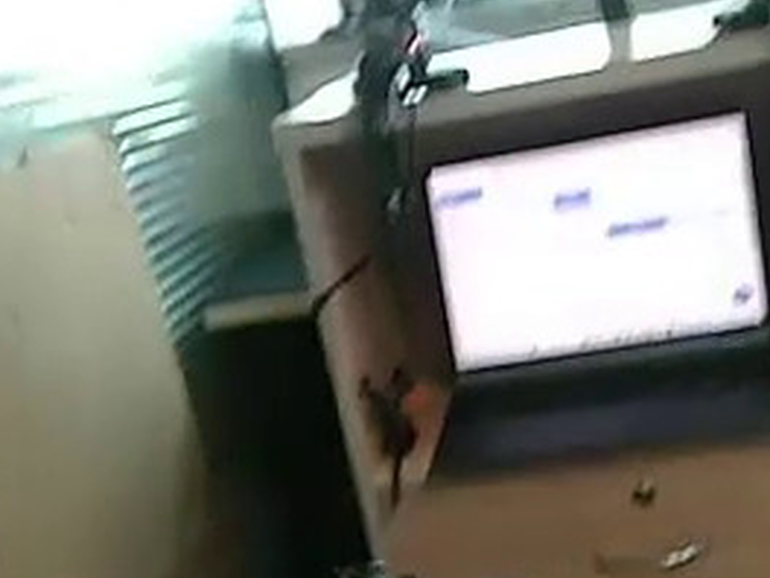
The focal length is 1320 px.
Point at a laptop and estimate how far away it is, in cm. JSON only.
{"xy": [605, 296], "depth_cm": 131.1}
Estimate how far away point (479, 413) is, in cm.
130.6
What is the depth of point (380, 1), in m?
1.07
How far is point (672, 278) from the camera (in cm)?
129.9
